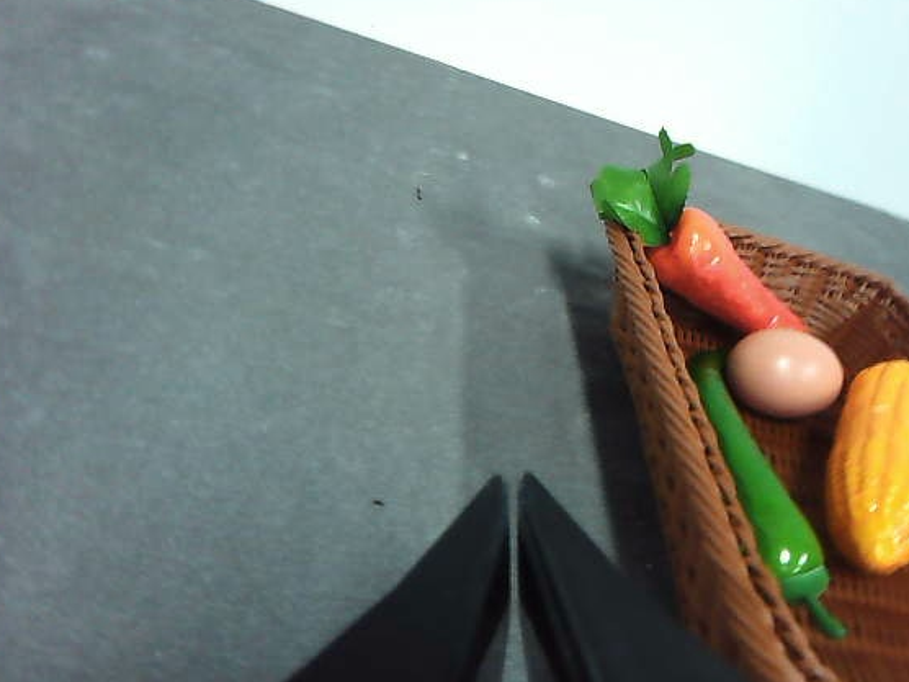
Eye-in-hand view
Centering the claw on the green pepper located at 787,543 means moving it 9.5 cm to the right and 9.6 cm down.
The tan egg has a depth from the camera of 35.8 cm.
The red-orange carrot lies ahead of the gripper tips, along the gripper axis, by 25.9 cm.
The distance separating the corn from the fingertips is 23.8 cm.
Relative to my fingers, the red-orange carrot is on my right.
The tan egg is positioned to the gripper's right.
